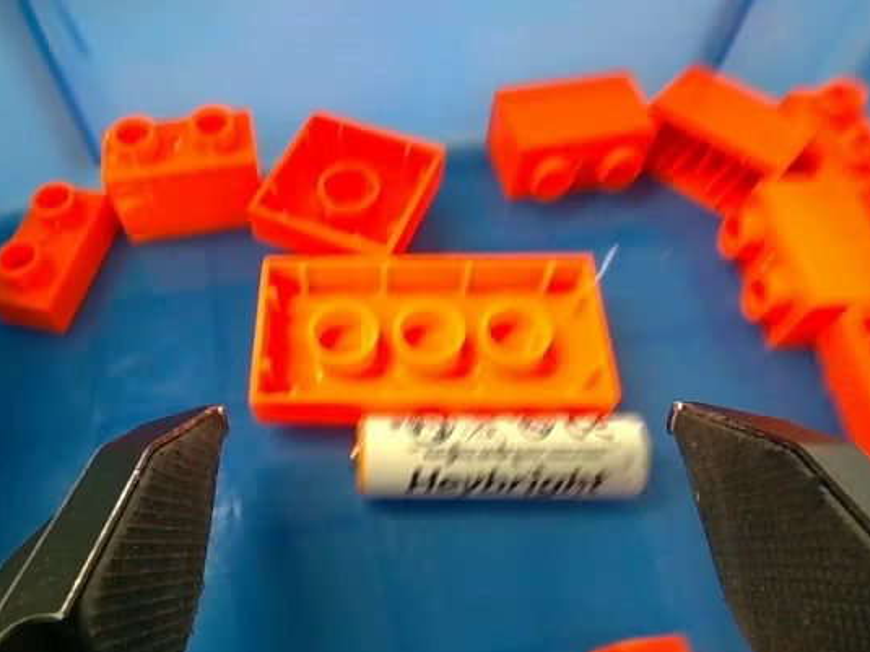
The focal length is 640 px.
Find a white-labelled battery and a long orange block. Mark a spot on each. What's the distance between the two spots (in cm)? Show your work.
White-labelled battery: at (420, 456), depth ≈ 11.2 cm
Long orange block: at (417, 332), depth ≈ 12.5 cm
Difference in the image plane ≈ 2.3 cm
Depth difference = 12.5 − 11.2 = 1.3 cm
Straight-line distance = √(difference in the image plane² + depth difference²) = √(2.3² + 1.3²) = 2.6 cm
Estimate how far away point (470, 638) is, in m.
0.109
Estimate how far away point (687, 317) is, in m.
0.141
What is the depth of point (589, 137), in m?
0.145
